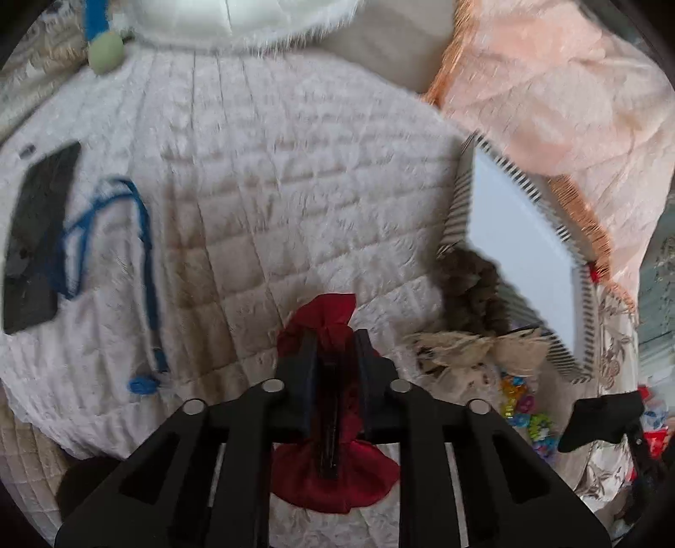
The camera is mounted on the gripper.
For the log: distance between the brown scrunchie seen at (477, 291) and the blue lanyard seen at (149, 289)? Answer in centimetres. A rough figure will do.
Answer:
About 21cm.
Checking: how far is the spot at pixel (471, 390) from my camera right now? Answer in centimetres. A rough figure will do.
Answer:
About 17cm.
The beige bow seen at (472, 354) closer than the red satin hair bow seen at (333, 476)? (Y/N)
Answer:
N.
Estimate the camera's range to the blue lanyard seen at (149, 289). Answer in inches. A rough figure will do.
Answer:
About 4in.
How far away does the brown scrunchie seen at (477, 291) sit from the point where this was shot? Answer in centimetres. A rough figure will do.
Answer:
About 17cm.
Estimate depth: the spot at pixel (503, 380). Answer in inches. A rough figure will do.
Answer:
About 7in.
